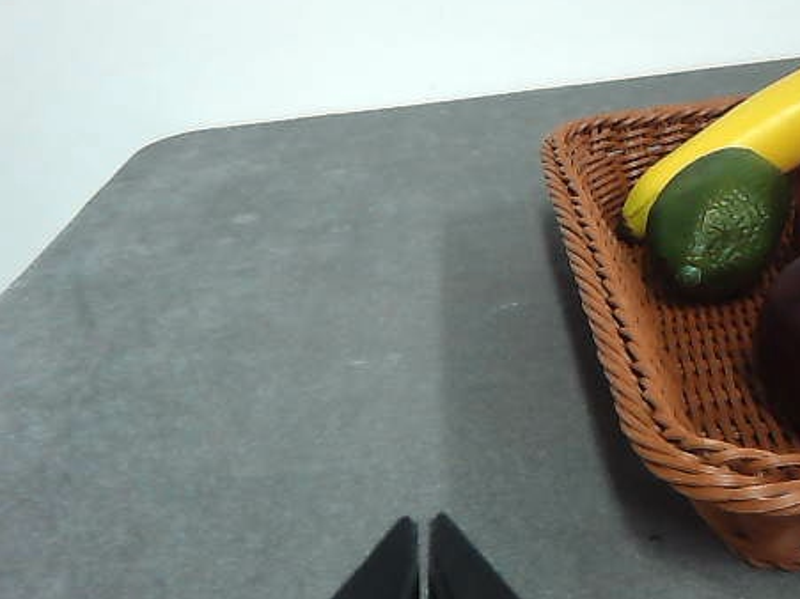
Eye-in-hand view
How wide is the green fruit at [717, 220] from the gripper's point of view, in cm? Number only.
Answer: 5.4
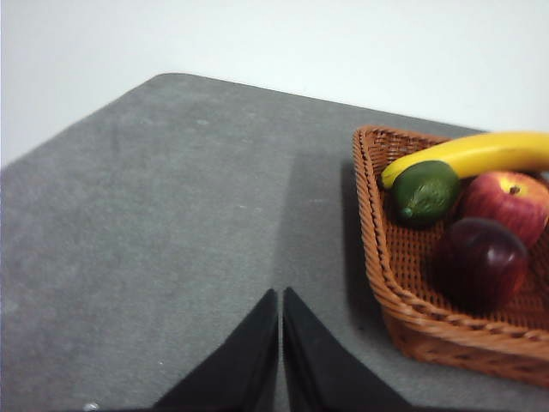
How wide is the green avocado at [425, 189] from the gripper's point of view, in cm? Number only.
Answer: 6.1
